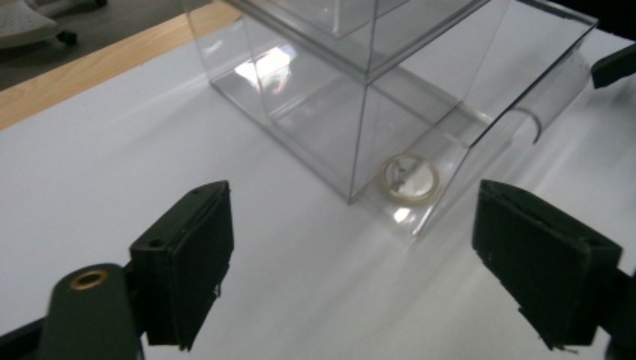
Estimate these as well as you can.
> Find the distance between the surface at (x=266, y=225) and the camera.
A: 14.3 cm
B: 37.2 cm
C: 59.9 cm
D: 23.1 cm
D
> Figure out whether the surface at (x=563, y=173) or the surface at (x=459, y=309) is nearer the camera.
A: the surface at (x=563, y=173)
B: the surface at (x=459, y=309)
B
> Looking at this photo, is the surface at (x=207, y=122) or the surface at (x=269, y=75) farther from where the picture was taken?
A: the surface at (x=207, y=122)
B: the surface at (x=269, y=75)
A
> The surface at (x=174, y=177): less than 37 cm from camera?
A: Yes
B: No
A
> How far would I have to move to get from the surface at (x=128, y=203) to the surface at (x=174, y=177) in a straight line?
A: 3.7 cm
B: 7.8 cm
A
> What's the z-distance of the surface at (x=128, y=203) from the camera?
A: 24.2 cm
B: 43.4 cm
A
